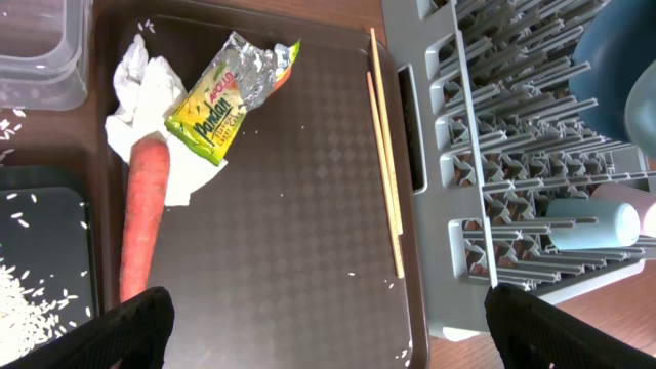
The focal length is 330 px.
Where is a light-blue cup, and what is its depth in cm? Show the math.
Pixel: (613, 232)
Edges: (592, 199), (592, 248)
Span in the image = 248 − 199 = 49 px
Physical span ≈ 6.5 cm
Distance from the camera = focal length × physical span / span in the image = 330 × 6.5 / 49 = 43.8 cm
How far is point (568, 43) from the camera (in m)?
0.492
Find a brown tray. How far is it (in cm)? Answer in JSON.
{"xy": [279, 230], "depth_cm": 31.9}
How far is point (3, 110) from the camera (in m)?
0.239
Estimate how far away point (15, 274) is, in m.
0.228
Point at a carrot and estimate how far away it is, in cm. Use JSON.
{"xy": [151, 159], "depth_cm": 25.2}
